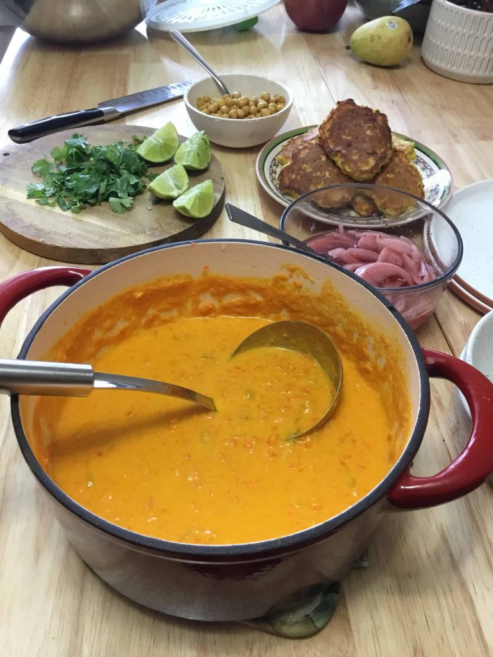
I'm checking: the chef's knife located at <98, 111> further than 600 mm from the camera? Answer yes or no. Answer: yes
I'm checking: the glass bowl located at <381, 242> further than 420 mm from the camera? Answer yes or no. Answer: yes
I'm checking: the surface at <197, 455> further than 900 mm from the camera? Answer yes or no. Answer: no
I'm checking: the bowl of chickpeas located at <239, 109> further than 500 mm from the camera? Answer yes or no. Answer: yes
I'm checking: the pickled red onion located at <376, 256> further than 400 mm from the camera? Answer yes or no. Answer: yes
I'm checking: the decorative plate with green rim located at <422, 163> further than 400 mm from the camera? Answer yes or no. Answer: yes
